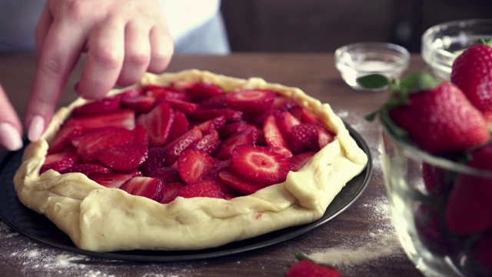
The estimate for the length of the red strawberry filling at (188, 141) is 0.20 m.
The maximum extent of the small glass dish at (370, 61) is roughly 0.07 m.
Of the folded pastry crust at (186, 215) and the small glass dish at (370, 61), the shallower in depth is the folded pastry crust.
Straight-line distance, the open-faced strawberry pie at (186, 162) to the red strawberry filling at (188, 141): 0.04 m.
The estimate for the length of the open-faced strawberry pie at (186, 162) is 0.24 m.
In the real world, the longest dimension of the sliced strawberry at (106, 120) is about 0.05 m.
In camera coordinates, the sliced strawberry at (106, 120) has a depth of 0.69 m.
Based on the photo, the length of the folded pastry crust at (186, 215) is estimated at 0.22 m.
